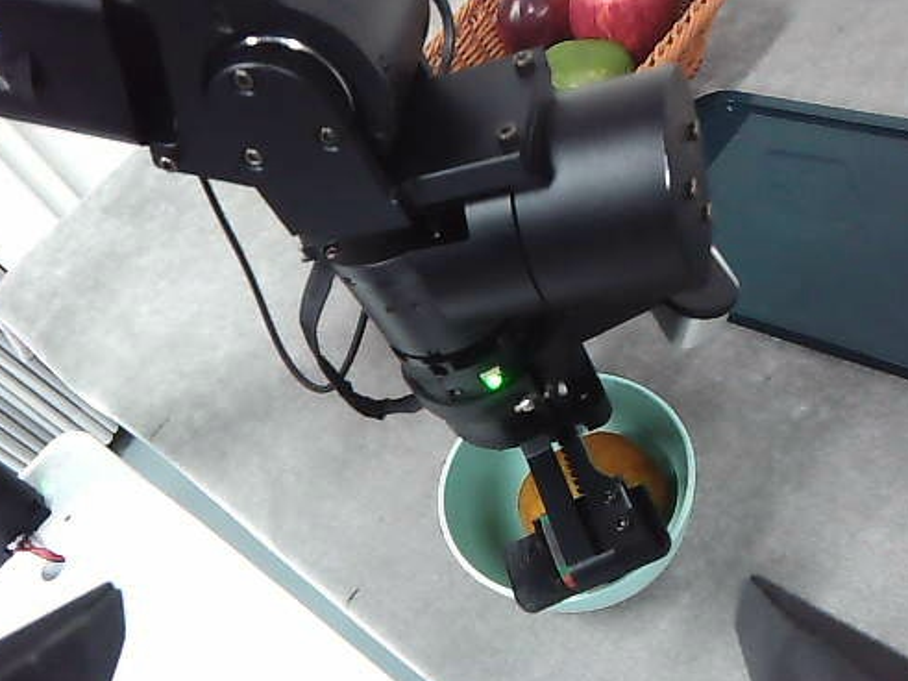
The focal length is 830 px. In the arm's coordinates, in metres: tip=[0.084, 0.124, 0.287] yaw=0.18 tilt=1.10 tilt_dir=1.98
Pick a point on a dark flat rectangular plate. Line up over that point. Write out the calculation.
Dark flat rectangular plate: at (860, 239)
Where the gripper would land: below the image
Gap right in the image ≈ 0.140 m
Gap up in the image ≈ 0.303 m
Image right, in the arm's axes = (cos(yaw), sin(yaw)) = (cos(0.18), sin(0.18)) = (0.984, 0.179)
Image up, in the arm's axes = (-sin(yaw), cos(yaw)) = (-0.179, 0.984)
Move = gap right × image right + gap up × image up = 0.140 × (0.984, 0.179) + 0.303 × (-0.179, 0.984) = (0.084, 0.323) m
Target = tip + move = (0.084, 0.124) + (0.084, 0.323) = (0.168, 0.447) m
Distance to move = √(0.084² + 0.323²) = 0.334 m
Lined up already (within 0.02 m)? 0.334 ≥ 0.02, so no
